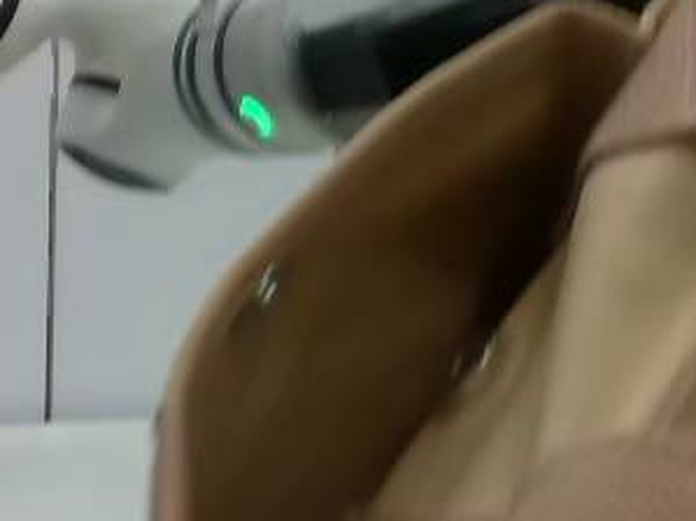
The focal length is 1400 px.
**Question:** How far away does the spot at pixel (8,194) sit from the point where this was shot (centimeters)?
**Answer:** 88.4 cm.

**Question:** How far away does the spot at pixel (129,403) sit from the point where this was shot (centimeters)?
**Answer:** 95.2 cm.

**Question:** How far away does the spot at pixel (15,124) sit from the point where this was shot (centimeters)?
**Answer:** 87.4 cm.

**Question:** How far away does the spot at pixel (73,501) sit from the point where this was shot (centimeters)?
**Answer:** 83.0 cm.

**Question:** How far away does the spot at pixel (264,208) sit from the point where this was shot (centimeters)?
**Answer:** 94.3 cm.

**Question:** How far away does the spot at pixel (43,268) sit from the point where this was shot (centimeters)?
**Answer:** 90.3 cm.

